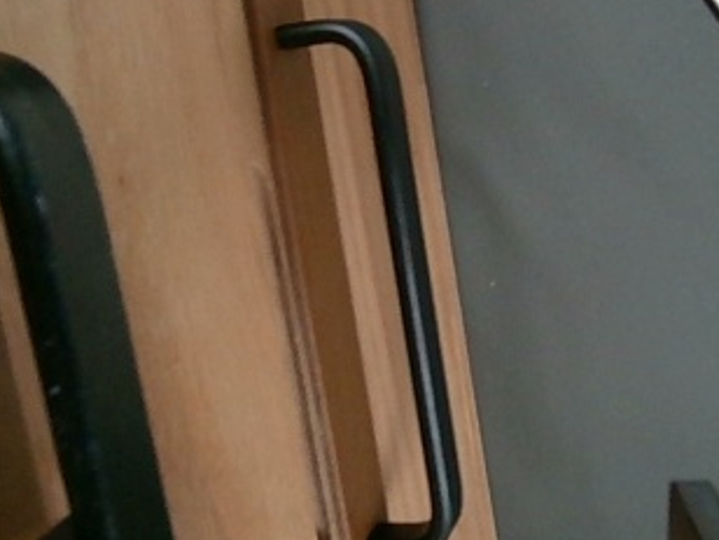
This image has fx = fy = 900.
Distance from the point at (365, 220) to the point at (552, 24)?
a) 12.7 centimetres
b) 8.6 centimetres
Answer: a
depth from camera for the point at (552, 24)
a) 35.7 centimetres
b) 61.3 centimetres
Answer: a
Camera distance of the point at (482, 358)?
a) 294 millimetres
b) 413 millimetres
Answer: b
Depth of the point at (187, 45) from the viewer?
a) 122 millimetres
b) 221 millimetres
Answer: b
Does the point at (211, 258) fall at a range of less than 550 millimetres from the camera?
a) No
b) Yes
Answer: b
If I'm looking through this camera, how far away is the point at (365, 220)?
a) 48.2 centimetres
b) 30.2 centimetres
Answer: b
